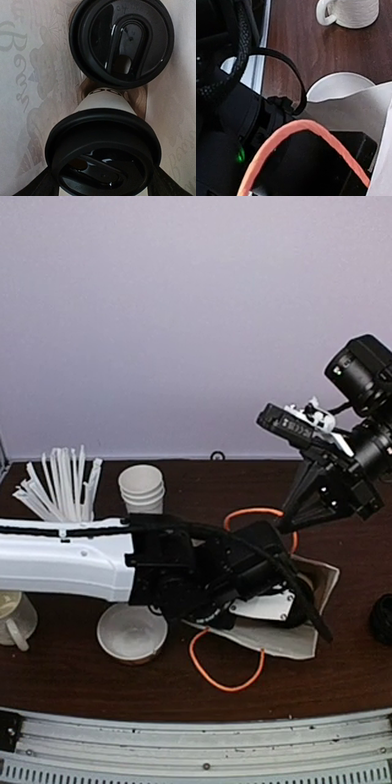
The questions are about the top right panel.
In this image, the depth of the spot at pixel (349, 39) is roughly 0.546 meters.
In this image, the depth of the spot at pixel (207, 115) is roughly 0.117 meters.
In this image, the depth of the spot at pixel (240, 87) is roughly 0.163 meters.
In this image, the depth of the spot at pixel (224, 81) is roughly 0.120 meters.
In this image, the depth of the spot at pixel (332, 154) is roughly 0.187 meters.
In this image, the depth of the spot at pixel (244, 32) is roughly 0.130 meters.
